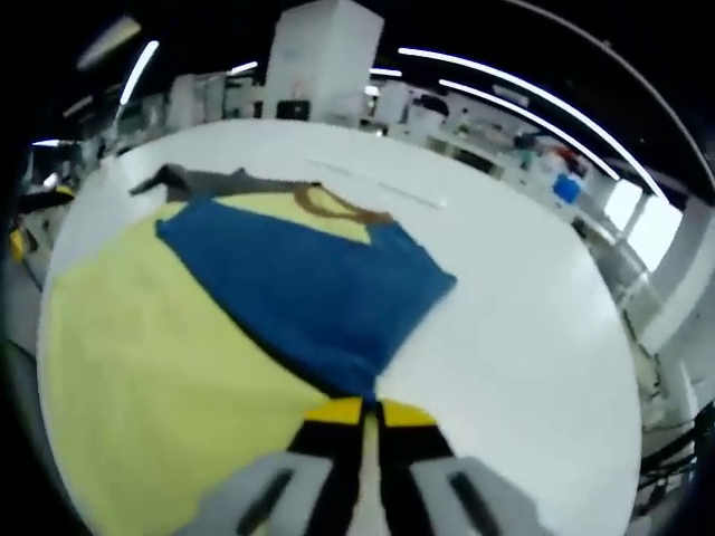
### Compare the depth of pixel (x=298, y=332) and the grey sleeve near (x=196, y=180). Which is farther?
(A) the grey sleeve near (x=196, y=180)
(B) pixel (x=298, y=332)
(A) the grey sleeve near (x=196, y=180)

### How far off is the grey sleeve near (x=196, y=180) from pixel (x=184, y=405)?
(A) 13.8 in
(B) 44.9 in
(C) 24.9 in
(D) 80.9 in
(A) 13.8 in

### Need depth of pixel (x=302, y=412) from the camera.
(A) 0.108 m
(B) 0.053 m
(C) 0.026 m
(A) 0.108 m

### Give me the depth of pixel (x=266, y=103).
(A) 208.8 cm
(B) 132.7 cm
(A) 208.8 cm

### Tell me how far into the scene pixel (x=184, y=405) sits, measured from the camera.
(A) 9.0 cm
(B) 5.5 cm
(A) 9.0 cm

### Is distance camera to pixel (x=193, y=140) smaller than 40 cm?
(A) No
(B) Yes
(A) No

